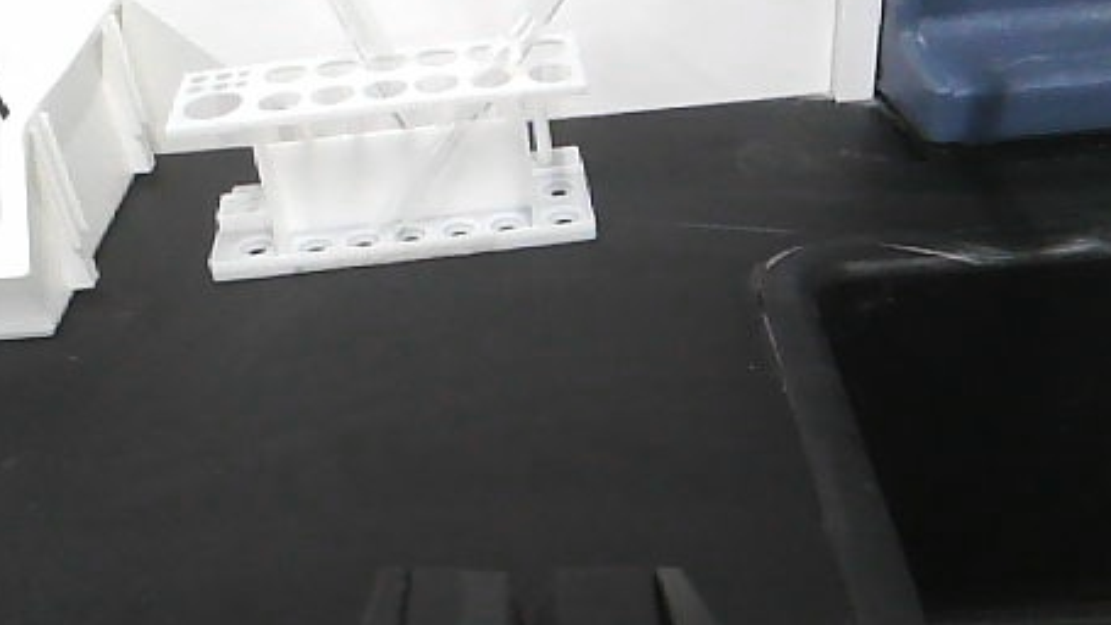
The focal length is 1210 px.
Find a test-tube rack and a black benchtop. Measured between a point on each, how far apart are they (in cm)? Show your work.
Test-tube rack: at (394, 157), depth ≈ 67.1 cm
Black benchtop: at (62, 570), depth ≈ 50.9 cm
Offset across the image ≈ 23.0 cm
Depth offset = 67.1 − 50.9 = 16.2 cm
Total distance = √(offset across the image² + depth offset²) = √(23.0² + 16.2²) = 28.1 cm
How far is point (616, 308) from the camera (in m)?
0.62
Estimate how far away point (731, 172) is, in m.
0.72
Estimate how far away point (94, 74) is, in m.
0.71
